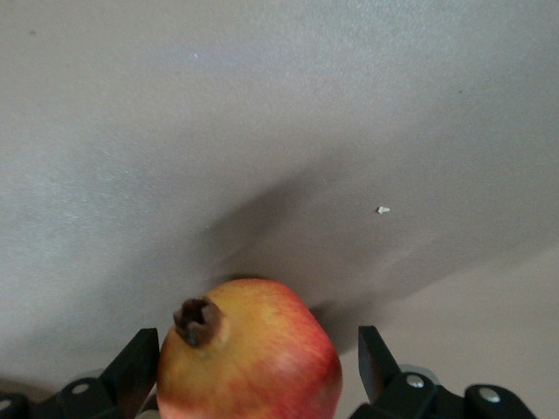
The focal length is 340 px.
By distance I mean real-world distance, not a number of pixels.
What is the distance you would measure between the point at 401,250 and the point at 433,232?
0.018 meters

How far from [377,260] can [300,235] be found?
41 millimetres

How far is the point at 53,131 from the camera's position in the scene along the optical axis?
0.495 feet

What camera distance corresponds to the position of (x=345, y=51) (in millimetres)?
141

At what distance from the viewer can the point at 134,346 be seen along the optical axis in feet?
0.430

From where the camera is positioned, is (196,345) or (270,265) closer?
(196,345)

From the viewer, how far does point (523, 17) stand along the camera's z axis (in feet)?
0.448

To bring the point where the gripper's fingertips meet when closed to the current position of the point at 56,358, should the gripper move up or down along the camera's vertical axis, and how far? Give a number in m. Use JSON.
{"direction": "down", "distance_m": 0.024}

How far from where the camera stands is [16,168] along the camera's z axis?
0.156 metres

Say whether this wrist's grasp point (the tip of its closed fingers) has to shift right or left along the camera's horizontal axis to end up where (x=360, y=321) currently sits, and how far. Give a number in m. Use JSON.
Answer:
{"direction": "right", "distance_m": 0.053}

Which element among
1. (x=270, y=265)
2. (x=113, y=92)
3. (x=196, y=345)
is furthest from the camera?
(x=270, y=265)

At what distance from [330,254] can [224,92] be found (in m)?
0.091

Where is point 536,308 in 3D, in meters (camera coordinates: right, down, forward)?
(0.136, 0.052, 0.178)

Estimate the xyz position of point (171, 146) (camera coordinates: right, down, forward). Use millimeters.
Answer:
(-50, -29, 153)

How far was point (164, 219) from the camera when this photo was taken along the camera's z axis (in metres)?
0.164

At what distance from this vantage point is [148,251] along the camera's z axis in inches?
6.65

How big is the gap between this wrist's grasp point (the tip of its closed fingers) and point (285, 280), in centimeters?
2.9

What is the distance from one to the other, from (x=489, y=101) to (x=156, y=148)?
0.490 ft

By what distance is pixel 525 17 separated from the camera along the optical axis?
137 mm

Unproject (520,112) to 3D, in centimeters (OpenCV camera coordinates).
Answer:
(10.5, -4.4, 14.8)

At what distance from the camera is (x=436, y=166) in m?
0.155

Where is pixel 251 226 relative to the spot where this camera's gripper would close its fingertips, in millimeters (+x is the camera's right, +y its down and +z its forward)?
(-4, -52, 1)

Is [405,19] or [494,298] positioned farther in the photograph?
[494,298]

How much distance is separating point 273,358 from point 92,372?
5.06 inches

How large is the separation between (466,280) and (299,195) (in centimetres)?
9.8

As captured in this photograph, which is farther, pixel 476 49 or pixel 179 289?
pixel 179 289

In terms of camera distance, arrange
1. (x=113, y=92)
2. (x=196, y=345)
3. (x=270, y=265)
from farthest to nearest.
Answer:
1. (x=270, y=265)
2. (x=113, y=92)
3. (x=196, y=345)
